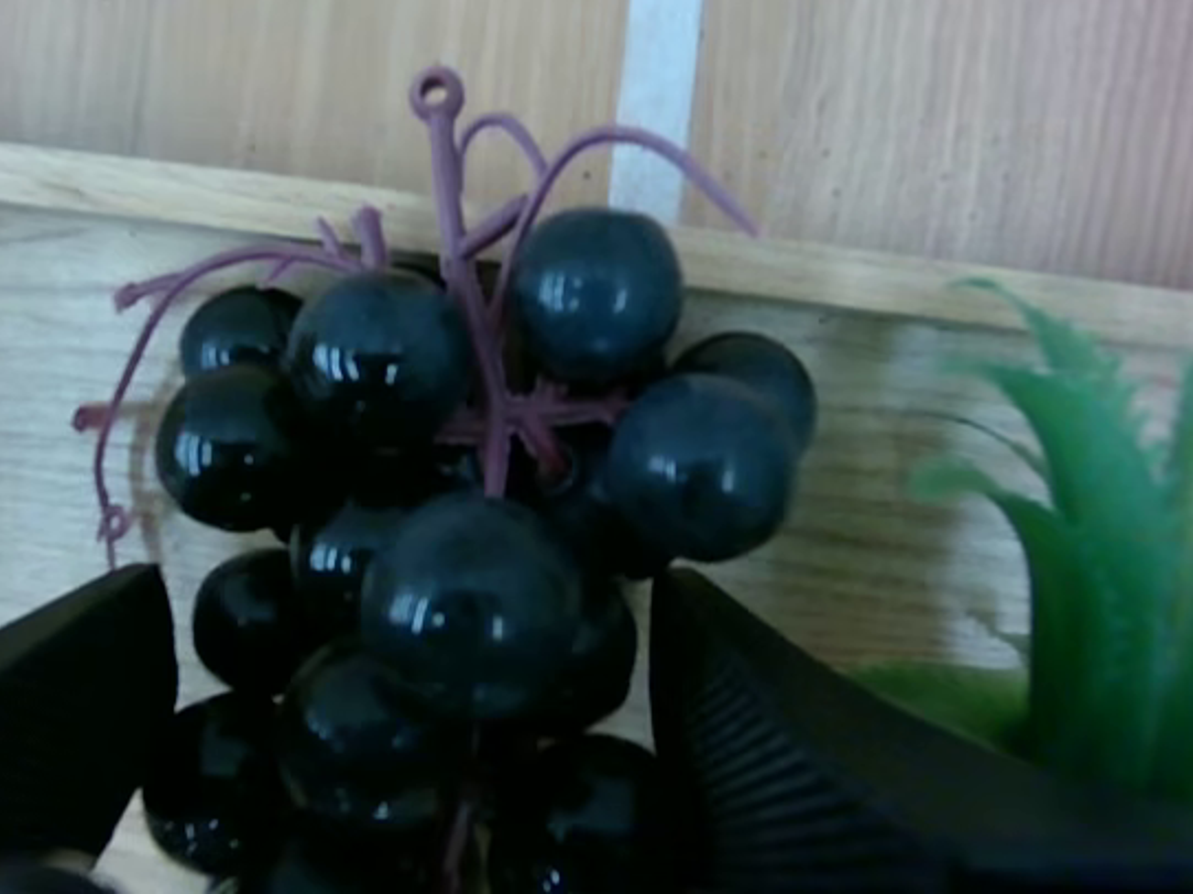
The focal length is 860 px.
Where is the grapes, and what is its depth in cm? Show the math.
Pixel: (461, 500)
Endpoints: (391, 530), (559, 673)
Span in pixels = sqrt((559 - 391)**2 + (673 - 530)**2) = 221 px
Actual span ~ 2.1 cm
Distance = focal length * actual span / span in pixels = 860 * 2.1 / 221 = 8.2 cm
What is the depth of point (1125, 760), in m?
0.08
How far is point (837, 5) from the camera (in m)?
0.14
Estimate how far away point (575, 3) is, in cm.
14.1
